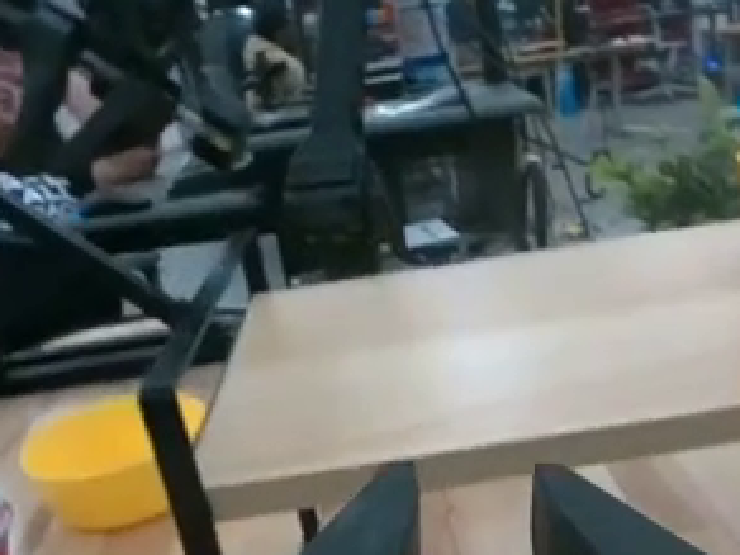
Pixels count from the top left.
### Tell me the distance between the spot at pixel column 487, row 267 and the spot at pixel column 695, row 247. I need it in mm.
98 millimetres

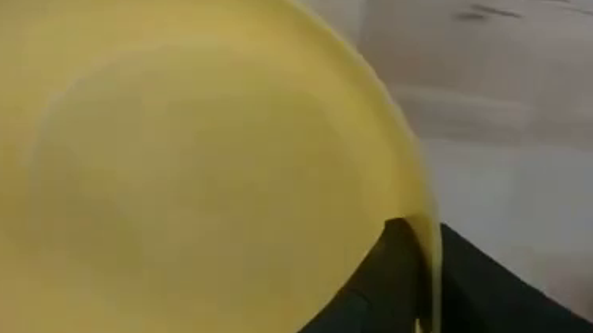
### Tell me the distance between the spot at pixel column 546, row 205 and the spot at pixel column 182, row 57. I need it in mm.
111 millimetres

